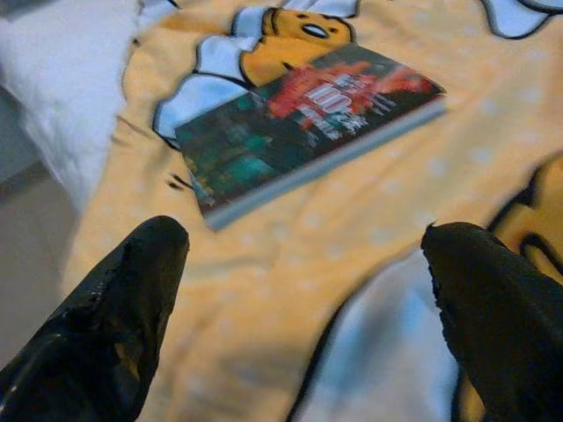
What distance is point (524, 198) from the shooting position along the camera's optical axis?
156mm

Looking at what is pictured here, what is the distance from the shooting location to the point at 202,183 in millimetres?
270

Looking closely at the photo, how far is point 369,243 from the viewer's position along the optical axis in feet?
0.613

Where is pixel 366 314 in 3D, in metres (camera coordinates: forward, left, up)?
(0.156, -0.037, -0.046)

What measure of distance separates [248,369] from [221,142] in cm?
19.0

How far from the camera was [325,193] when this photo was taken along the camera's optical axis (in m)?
0.231

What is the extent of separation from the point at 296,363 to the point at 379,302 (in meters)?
0.046

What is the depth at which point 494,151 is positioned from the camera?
19.0 centimetres

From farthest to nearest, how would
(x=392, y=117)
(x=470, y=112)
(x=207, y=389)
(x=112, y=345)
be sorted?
1. (x=392, y=117)
2. (x=470, y=112)
3. (x=207, y=389)
4. (x=112, y=345)

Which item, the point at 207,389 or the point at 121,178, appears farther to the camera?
the point at 121,178

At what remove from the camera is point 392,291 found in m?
0.158

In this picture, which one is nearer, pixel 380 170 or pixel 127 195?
pixel 380 170

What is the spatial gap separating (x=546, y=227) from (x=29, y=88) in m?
0.827

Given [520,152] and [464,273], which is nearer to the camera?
[464,273]

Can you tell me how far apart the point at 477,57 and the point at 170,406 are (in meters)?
0.317

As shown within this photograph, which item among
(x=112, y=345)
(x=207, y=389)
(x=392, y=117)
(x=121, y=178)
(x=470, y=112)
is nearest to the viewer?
(x=112, y=345)

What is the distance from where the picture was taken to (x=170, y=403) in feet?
0.579

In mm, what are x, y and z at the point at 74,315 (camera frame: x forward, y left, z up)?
(60, 35, -18)

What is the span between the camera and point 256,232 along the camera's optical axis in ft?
0.753

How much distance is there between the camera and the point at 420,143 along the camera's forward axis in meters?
0.228

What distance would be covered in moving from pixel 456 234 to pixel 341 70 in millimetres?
262

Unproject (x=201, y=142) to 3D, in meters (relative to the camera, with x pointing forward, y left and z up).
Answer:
(0.308, 0.070, 0.057)
